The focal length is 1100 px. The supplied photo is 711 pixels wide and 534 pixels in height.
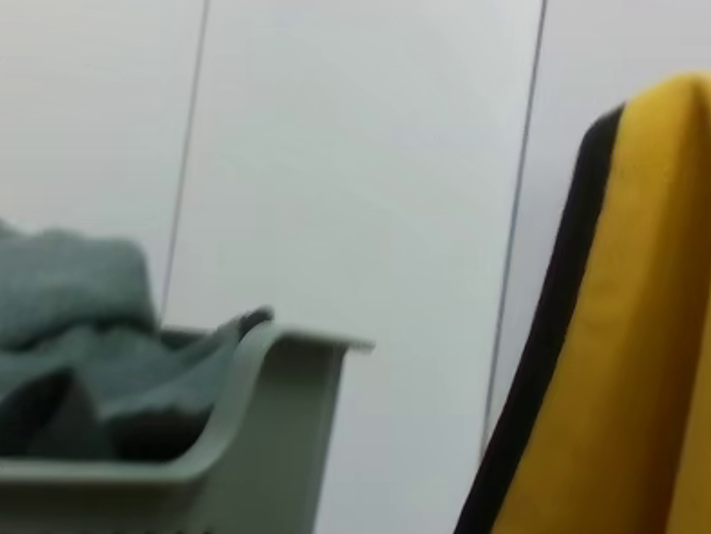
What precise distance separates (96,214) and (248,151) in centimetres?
12.3

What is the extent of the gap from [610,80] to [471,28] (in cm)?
13.7

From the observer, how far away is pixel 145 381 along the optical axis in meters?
0.320

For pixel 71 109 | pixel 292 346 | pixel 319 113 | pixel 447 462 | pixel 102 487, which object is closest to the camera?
pixel 102 487

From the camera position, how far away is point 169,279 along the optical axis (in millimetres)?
598

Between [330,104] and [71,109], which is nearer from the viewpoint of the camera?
[71,109]

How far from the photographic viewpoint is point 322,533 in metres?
0.716

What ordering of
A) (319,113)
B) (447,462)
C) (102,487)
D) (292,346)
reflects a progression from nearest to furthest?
(102,487)
(292,346)
(319,113)
(447,462)

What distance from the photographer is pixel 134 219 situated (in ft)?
1.887

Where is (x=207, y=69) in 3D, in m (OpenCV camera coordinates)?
(-0.083, -0.110, 0.617)

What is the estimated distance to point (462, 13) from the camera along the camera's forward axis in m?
0.835

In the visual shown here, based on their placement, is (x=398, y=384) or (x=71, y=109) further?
(x=398, y=384)

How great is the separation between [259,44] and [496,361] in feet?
1.201

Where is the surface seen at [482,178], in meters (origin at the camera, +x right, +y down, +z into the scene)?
(0.097, -0.068, 0.869)

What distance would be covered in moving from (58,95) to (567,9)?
1.739 feet

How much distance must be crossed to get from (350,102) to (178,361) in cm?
41.0

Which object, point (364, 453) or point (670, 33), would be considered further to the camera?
point (670, 33)

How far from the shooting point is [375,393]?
2.499 feet

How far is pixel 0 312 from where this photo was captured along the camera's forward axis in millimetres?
320

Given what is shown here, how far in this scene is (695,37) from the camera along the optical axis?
2.912ft

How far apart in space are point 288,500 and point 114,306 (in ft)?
0.314

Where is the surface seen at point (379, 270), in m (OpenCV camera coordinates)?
(0.016, 0.003, 0.759)

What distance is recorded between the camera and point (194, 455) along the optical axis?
0.249 m
